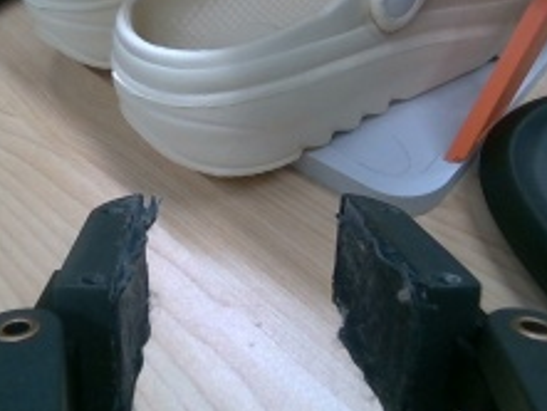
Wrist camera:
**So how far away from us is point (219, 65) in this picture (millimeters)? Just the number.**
178

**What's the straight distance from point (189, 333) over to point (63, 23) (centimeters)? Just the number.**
15.1

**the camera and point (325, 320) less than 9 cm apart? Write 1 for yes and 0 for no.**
0

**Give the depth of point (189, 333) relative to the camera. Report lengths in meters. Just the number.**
0.188

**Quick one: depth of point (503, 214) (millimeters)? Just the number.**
203

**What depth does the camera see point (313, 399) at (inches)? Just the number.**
6.8

